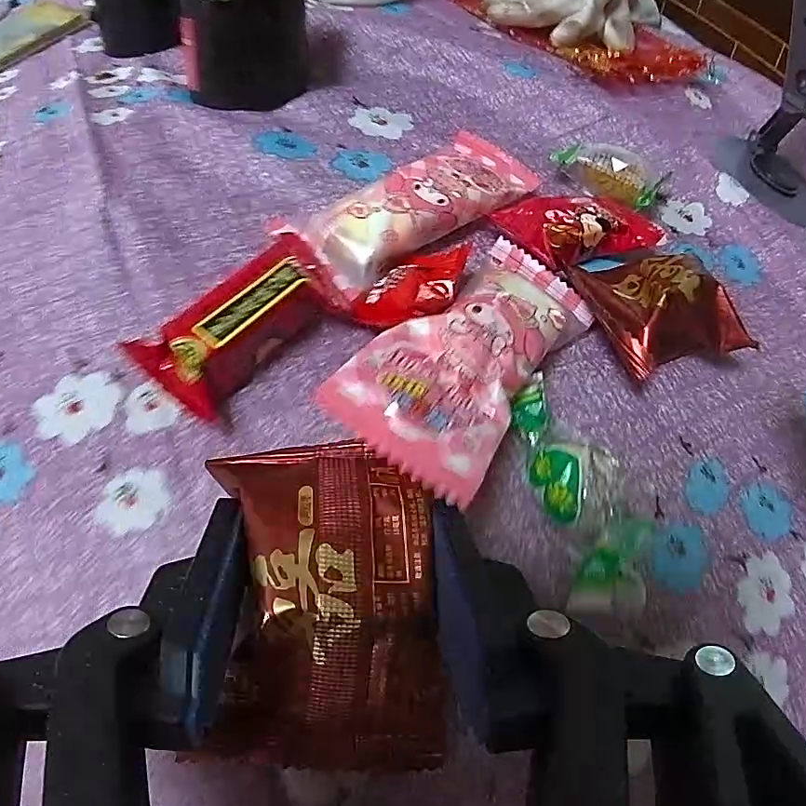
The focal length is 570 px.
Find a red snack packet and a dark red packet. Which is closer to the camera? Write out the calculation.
Red snack packet: pixel (215, 342), depth ≈ 14.4 cm
Dark red packet: pixel (340, 682), depth ≈ 9.3 cm
Depths: 9.3 < 14.4
Answer: dark red packet
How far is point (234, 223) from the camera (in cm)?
19.5
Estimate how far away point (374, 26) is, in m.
0.26
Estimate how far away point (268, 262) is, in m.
0.16
